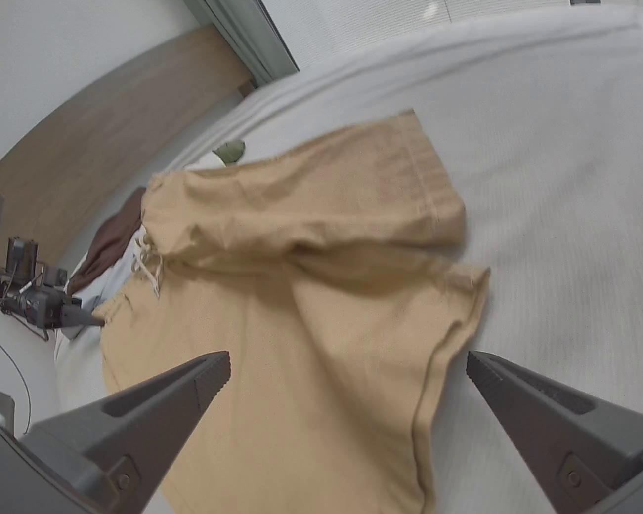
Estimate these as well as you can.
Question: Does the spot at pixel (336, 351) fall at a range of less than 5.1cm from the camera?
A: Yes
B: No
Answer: B

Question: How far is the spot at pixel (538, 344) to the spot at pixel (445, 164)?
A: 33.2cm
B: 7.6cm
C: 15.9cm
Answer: C

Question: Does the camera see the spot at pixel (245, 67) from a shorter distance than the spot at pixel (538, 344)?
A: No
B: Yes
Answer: A

